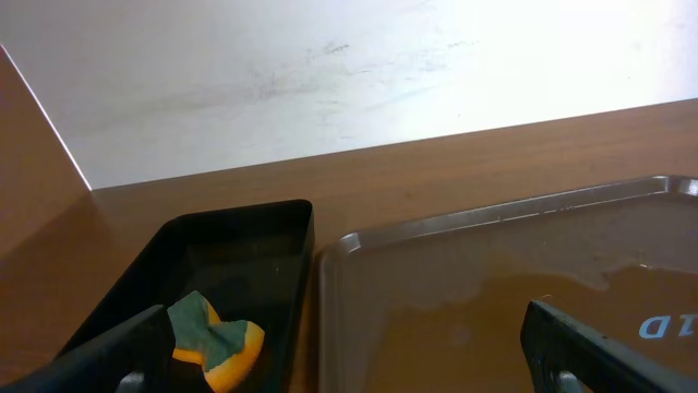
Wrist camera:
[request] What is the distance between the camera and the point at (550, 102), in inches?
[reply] Approximately 23 inches.
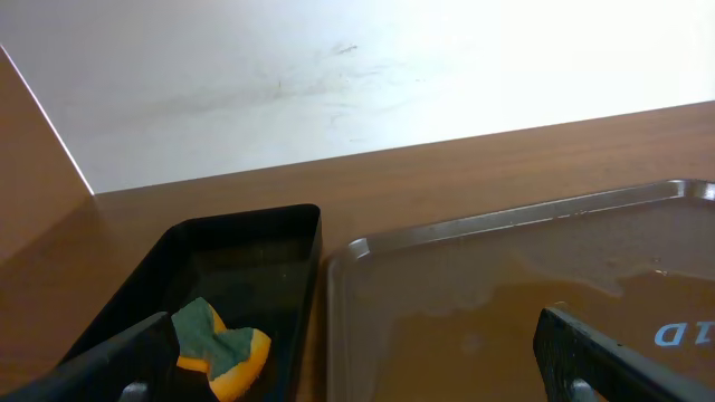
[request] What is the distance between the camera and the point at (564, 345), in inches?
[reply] Approximately 3 inches.
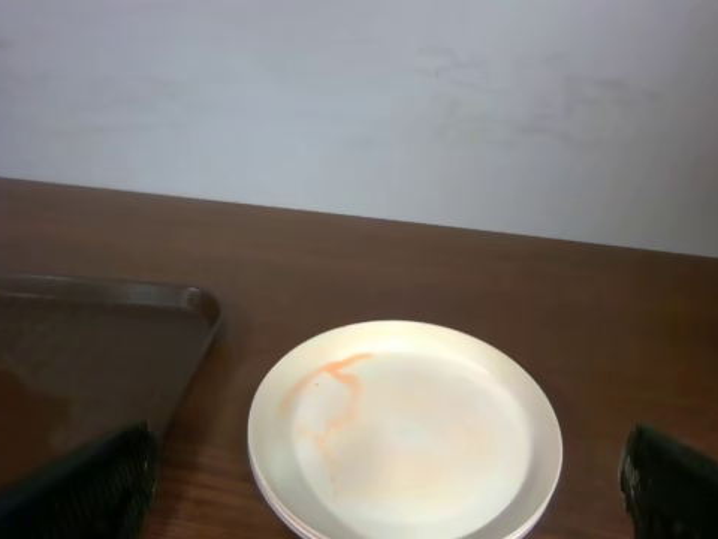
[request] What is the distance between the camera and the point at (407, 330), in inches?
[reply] Approximately 15 inches.
